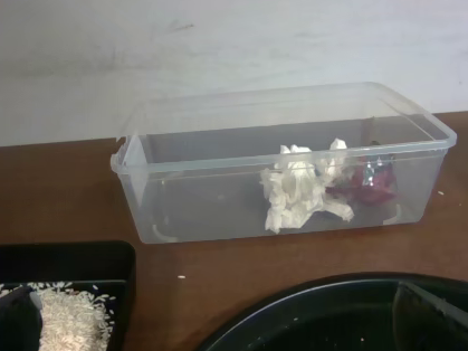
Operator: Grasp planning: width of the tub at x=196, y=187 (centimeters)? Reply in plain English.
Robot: The width across the tub at x=196, y=187 works out to 28.8 cm.
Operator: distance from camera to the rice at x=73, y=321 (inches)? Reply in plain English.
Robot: The distance from the camera to the rice at x=73, y=321 is 11.1 in.
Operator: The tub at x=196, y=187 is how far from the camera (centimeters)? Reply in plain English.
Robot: Along the camera's viewing axis, the tub at x=196, y=187 is 32.3 cm out.
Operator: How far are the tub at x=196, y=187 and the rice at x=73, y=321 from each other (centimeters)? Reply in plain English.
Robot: A straight line from the tub at x=196, y=187 to the rice at x=73, y=321 would be 14.6 cm long.
